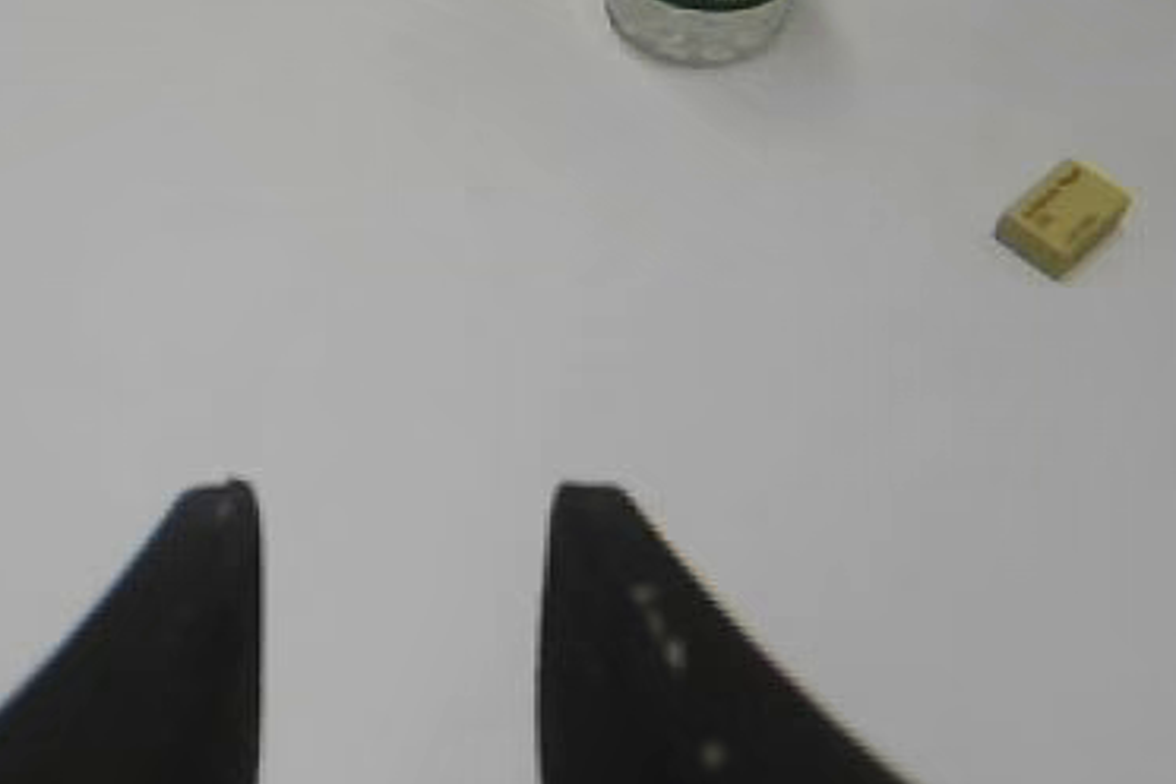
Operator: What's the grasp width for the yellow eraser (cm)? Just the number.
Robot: 2.2
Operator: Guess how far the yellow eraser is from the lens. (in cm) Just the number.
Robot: 43.5
